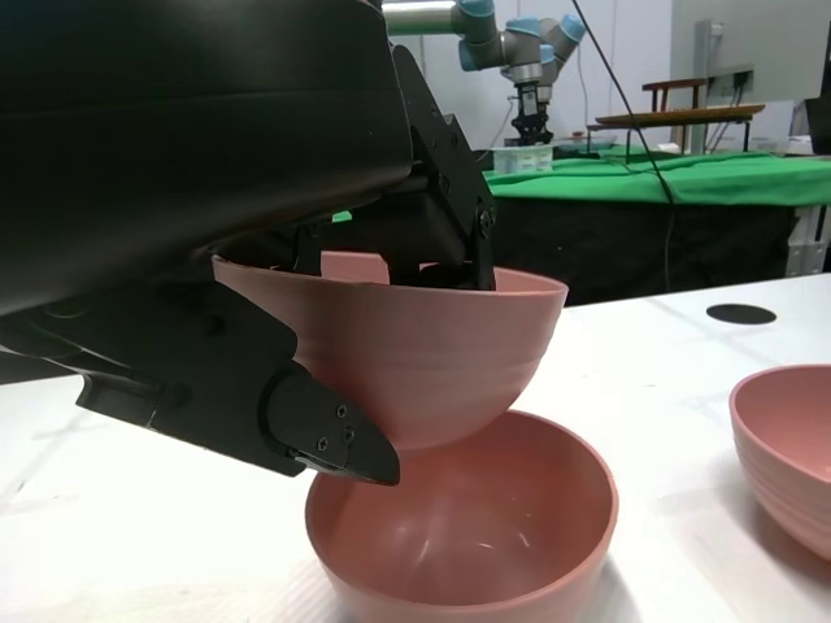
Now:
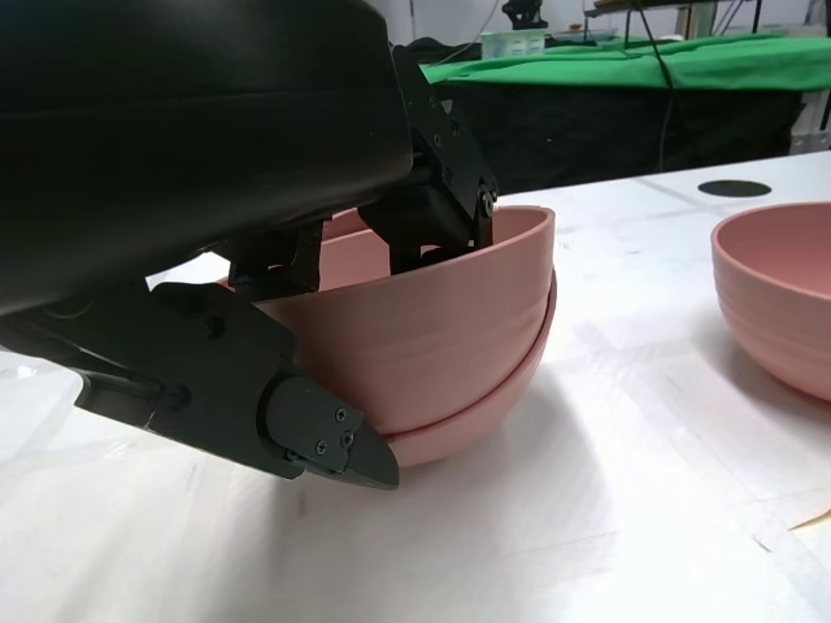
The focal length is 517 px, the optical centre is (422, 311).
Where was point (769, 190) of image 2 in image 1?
[774, 317]
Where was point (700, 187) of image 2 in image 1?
[708, 311]
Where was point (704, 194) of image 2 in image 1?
[713, 319]
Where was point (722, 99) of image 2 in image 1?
[721, 213]
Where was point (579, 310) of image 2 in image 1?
[604, 452]
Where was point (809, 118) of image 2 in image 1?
[804, 230]
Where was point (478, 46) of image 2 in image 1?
[491, 155]
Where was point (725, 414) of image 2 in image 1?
[755, 581]
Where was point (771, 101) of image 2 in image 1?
[767, 215]
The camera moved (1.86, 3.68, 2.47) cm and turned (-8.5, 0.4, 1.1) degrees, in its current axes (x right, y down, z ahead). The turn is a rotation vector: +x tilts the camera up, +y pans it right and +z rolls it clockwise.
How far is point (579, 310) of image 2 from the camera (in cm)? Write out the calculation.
In image 1: (604, 452)
Lens distortion: small
With the camera's turn undone = (604, 452) rotated by (8.5, -0.4, -1.1) degrees = (597, 369)
Shift in y = 369 - 310 = 59 px
Pixels from centre = 369 - 311 = 58 px
Depth = (focal length * move down - pixels from centre * move ahead) / shift = (517 * 3.68 - 58 * 2.47) / 59 = (1902.56 - 143.26) / 59 = 1759.3 / 59 = 29.8 cm
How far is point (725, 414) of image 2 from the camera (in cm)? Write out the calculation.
In image 1: (755, 581)
Lens distortion: small
With the camera's turn undone = (755, 581) rotated by (8.5, -0.4, -1.1) degrees = (734, 483)
Shift in y = 483 - 414 = 69 px
Pixels from centre = 483 - 311 = 172 px
Depth = (focal length * move down - pixels from centre * move ahead) / shift = (517 * 3.68 - 172 * 2.47) / 69 = (1902.56 - 424.84) / 69 = 1477.72 / 69 = 21.4 cm
